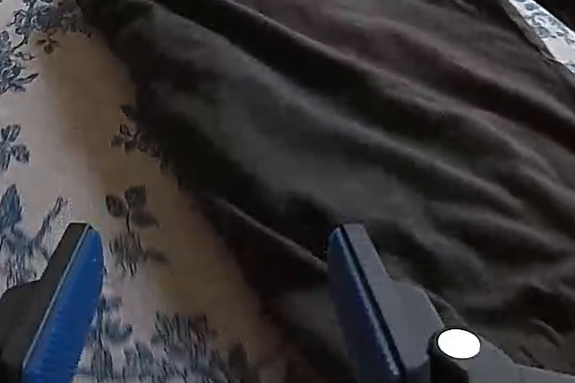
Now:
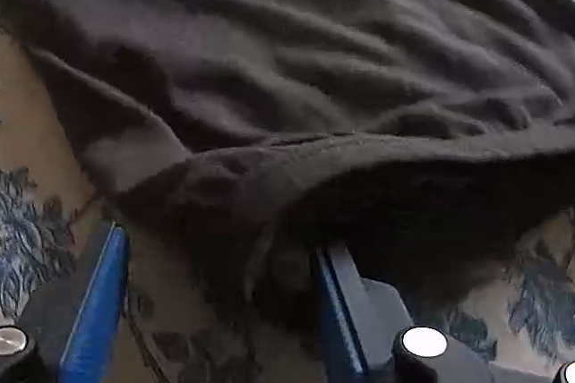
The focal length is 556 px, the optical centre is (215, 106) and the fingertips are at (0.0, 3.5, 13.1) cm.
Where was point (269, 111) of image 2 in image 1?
[429, 270]
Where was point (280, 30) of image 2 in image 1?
[429, 182]
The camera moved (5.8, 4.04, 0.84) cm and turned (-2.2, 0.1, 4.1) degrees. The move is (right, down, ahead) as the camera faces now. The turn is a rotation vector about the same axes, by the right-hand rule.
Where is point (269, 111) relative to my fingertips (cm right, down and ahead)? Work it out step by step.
In image 1: (429, 270)
Lens distortion: too large to triangulate
Depth by eye: about 15.8 cm
Right of the camera = (x - centre x) * depth / focal length = (269 - 215) * 15.8 / 556 = 1.5 cm
Down from the camera = (y - centre y) * depth / focal length = (111 - 106) * 15.8 / 556 = 0.1 cm
From the fingertips = (right, down, depth) - fingertips = (1.5, 0.1, 15.8) - (0.0, 3.5, 13.1) = (1.5, -3.4, 2.7) cm
Would the fingertips close on that exact spot? no
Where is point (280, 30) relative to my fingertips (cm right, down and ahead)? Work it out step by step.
In image 1: (429, 182)
Lens distortion: too large to triangulate
Depth by eye: about 18.3 cm
Right of the camera = (x - centre x) * depth / focal length = (280 - 215) * 18.3 / 556 = 2.1 cm
Down from the camera = (y - centre y) * depth / focal length = (30 - 106) * 18.3 / 556 = -2.5 cm
From the fingertips = (right, down, depth) - fingertips = (2.1, -2.5, 18.3) - (0.0, 3.5, 13.1) = (2.1, -6.0, 5.2) cm
Would the fingertips close on that exact spot? no
